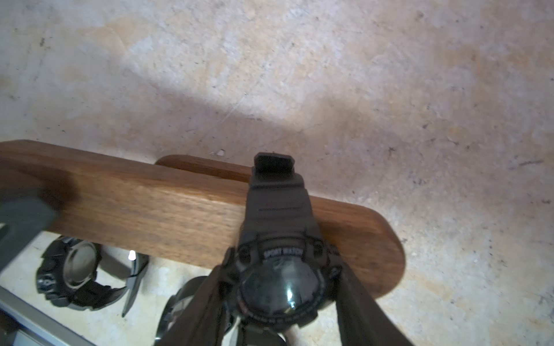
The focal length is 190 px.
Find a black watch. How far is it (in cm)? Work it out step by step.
Position in the image: (283, 267)
Edge pixels: (240, 231), (341, 262)
Span in the image = √((341 − 240)² + (262 − 231)²) = 106 px
Physical span ≈ 4.5 cm
Depth = focal length × physical span ÷ span in the image = 190 × 4.5 ÷ 106 = 8.1 cm
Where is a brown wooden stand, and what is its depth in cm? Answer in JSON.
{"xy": [170, 213], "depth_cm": 10.4}
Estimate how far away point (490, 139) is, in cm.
16.7
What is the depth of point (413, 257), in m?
0.180
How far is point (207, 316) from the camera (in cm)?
7.0
